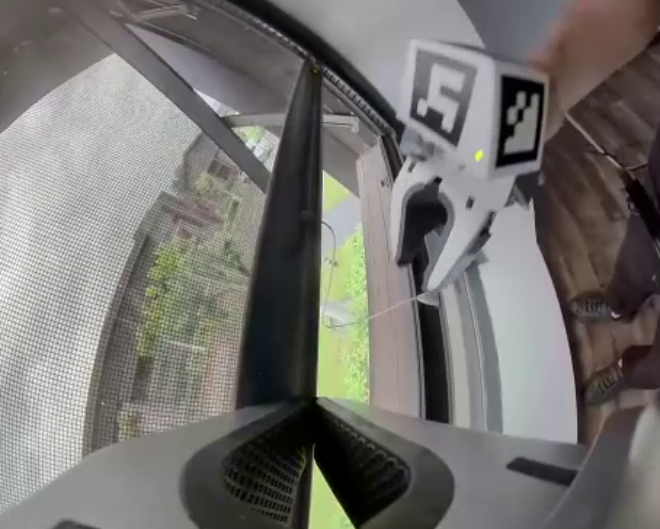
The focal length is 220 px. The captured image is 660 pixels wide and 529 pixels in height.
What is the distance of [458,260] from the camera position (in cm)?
17.7

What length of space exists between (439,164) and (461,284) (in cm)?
101.3

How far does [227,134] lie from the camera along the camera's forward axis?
43.7 cm

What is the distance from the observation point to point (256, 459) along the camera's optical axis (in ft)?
0.180

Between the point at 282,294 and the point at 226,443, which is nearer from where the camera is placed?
the point at 226,443

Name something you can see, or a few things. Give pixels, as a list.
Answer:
- insect screen (18,303)

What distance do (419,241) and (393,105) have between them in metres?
0.385

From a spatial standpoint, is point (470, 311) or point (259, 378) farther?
point (470, 311)

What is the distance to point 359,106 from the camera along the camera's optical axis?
416mm

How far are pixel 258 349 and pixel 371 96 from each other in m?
0.522

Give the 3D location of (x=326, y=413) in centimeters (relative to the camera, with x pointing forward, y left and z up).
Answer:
(8.6, 0.1, -6.8)

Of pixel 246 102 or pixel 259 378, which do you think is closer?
pixel 259 378

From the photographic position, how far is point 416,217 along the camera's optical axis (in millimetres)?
216

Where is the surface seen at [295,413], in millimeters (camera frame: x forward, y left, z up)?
(84, 15, -67)

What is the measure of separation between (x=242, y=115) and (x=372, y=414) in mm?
564

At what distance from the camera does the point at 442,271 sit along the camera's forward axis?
0.189 metres

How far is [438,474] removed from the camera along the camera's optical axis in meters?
0.041

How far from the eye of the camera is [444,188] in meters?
0.176
